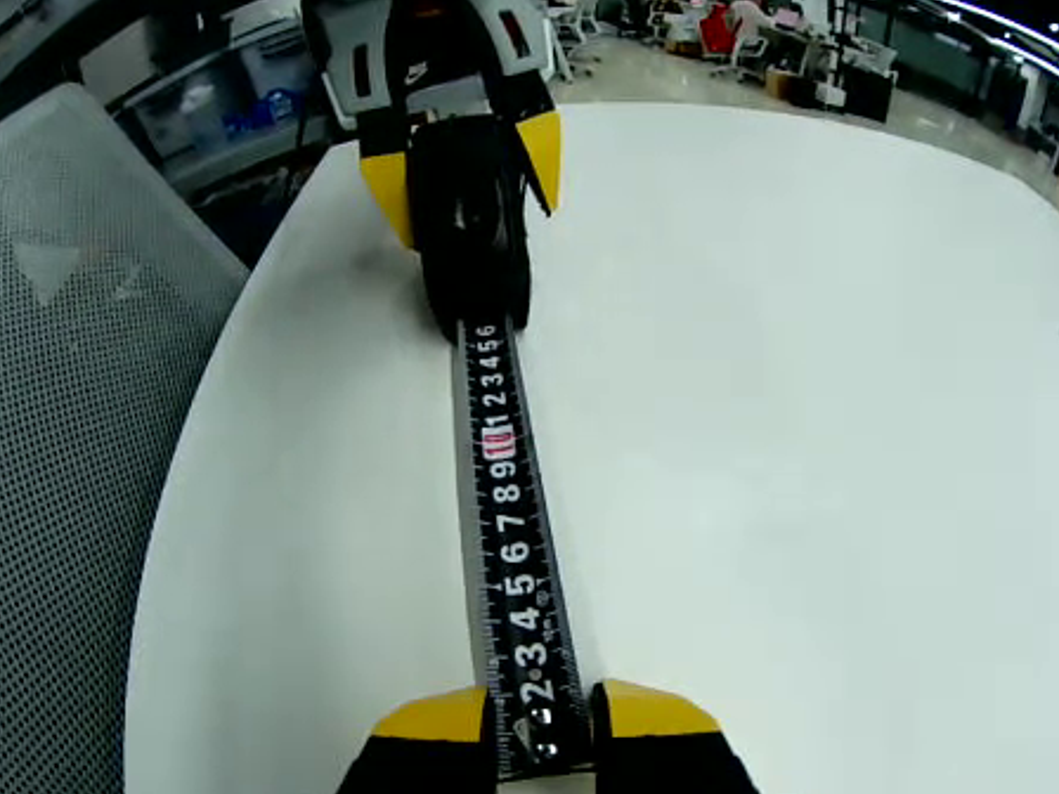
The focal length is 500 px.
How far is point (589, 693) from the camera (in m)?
0.126
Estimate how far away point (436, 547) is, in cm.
15.7
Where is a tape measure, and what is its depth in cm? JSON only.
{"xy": [537, 693], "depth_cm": 11.6}
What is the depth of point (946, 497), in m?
0.154
